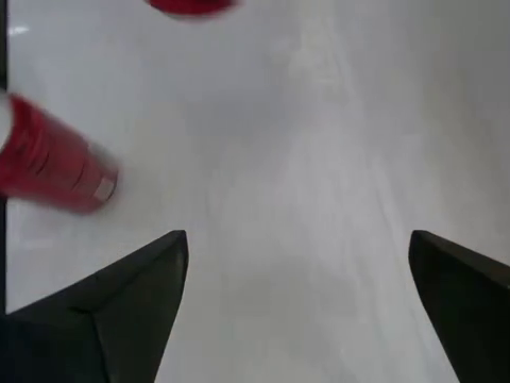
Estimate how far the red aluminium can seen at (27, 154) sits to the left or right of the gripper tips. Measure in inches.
left by 6.2 in
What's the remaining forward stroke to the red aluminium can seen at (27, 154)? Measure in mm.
104 mm
